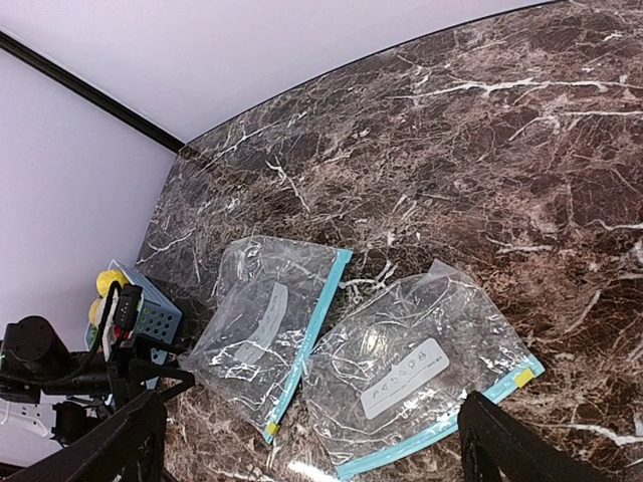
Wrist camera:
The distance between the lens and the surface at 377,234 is 35.8 cm.
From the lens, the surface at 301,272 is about 40.7 cm away.
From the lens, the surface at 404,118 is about 39.5 cm away.
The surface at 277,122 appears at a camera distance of 59.3 cm.
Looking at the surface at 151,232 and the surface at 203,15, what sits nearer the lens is the surface at 203,15.
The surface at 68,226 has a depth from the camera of 71.5 cm.
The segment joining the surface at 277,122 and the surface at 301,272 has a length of 31.7 cm.
